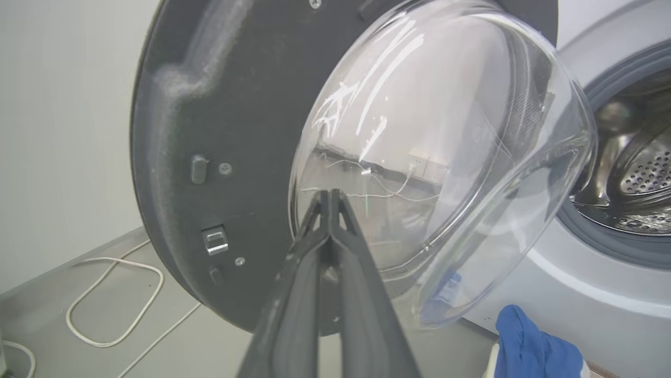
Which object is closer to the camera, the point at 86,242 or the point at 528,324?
the point at 528,324

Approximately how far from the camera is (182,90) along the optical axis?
10.6 centimetres

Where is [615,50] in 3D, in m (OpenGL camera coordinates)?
(0.379, 0.178, -0.320)

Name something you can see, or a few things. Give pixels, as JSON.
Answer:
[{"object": "door", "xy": [220, 131]}, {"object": "white cable", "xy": [116, 293]}]

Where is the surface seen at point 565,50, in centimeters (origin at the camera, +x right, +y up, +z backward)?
(33.0, 18.9, -34.9)

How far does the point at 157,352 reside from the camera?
562 millimetres

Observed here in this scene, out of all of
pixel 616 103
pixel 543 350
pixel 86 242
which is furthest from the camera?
pixel 86 242

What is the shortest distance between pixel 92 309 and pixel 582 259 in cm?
110.5

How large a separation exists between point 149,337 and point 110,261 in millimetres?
342

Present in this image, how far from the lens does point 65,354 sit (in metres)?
0.542

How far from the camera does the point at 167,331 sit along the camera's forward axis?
23.77 inches

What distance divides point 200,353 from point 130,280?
13.52 inches

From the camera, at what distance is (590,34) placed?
32.8 centimetres

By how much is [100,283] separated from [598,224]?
3.872ft

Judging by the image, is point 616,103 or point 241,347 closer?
point 616,103

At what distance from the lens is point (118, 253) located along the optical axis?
0.797 metres

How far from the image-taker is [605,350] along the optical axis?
460 millimetres

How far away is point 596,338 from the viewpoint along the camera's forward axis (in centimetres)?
46.1
